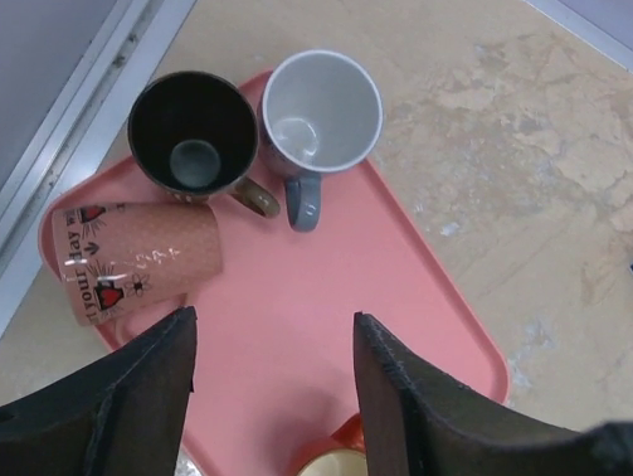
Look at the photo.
Is the surface at (x=495, y=190) more distant from the camera than 90 centimetres? Yes or no? -> No
When you look at this picture and think about how far things are from the camera, which would you say is nearer, the surface at (x=447, y=354) or the surface at (x=86, y=345)? Answer in a sentence. -> Comparing how far the surface at (x=447, y=354) and the surface at (x=86, y=345) are from the camera, the nearer is the surface at (x=86, y=345).
Can you tell how far the surface at (x=254, y=56) is from the camera? Answer in a sentence. -> From where the picture was taken, the surface at (x=254, y=56) is about 35.7 centimetres away.
Does the surface at (x=529, y=66) appear closer to the camera than the surface at (x=190, y=3) in this picture? Yes or no? -> No
At what distance from the camera does the surface at (x=470, y=121) appear? Answer in a sentence. -> In this image, the depth of the surface at (x=470, y=121) is roughly 39.6 centimetres.
Judging from the image, how far is the surface at (x=495, y=190) from the surface at (x=86, y=345)? Answer in a sentence. -> Taking depth into account, the surface at (x=495, y=190) and the surface at (x=86, y=345) are 32.5 centimetres apart.
